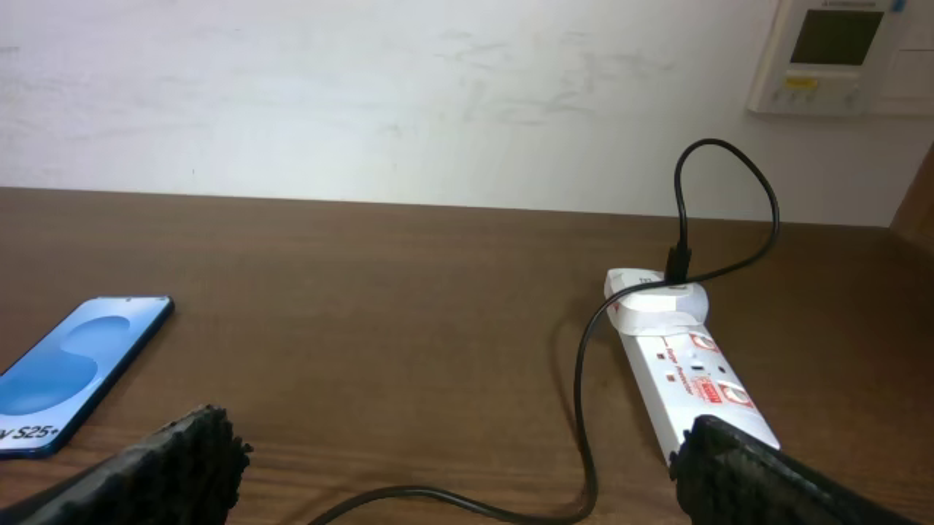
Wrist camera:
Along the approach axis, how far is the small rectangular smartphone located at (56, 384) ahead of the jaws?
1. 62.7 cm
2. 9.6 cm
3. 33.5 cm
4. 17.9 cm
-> 4
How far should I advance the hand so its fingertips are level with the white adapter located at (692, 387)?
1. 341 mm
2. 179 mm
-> 2
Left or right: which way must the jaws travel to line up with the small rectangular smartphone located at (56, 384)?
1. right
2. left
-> 2
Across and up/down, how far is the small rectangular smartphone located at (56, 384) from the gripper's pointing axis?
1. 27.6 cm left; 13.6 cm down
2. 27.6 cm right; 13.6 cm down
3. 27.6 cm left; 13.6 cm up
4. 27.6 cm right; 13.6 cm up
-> 1
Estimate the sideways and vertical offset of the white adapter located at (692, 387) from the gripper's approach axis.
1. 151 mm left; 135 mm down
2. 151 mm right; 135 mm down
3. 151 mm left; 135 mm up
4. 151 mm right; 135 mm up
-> 2
